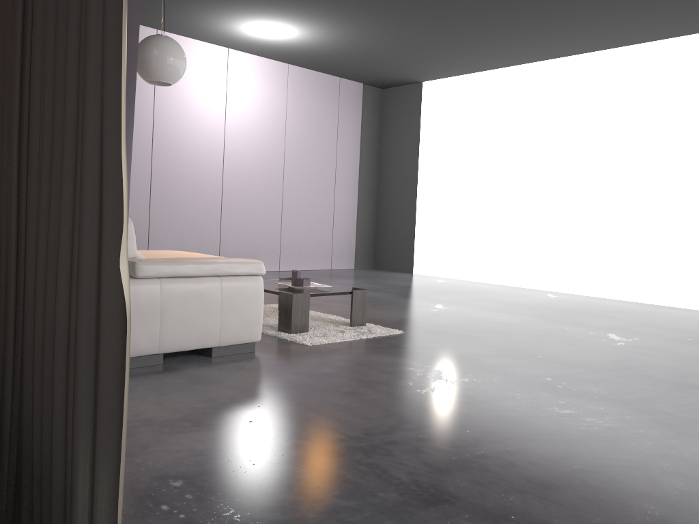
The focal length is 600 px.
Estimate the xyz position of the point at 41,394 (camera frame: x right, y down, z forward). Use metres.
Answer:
(-0.61, 0.32, 1.19)

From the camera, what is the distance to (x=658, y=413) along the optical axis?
105 inches

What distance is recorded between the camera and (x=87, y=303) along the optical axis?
3.43 ft

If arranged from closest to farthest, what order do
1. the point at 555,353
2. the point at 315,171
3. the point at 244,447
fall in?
the point at 244,447, the point at 555,353, the point at 315,171

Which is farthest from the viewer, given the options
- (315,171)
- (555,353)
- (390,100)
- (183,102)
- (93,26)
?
(390,100)

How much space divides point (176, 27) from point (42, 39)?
6492 millimetres

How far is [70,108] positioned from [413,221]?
8537 mm

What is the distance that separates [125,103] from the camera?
91 centimetres

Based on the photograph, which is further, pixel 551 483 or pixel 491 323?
pixel 491 323

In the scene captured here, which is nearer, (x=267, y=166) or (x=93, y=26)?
(x=93, y=26)

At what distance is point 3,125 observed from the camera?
59.8 inches

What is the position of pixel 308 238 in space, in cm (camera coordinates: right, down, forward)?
(-62, 10, 912)

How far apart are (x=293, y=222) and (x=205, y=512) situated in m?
7.38

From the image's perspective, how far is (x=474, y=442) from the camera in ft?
7.24

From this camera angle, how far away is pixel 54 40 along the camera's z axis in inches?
47.3

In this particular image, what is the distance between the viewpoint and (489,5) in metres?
6.03

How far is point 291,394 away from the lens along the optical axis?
270cm

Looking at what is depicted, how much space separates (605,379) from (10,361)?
2890 millimetres

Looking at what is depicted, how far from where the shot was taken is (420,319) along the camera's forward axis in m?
4.97

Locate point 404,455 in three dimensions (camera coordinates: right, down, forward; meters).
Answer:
(0.19, 0.76, 2.05)

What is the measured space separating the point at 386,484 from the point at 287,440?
462 mm

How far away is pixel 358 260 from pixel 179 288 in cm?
683
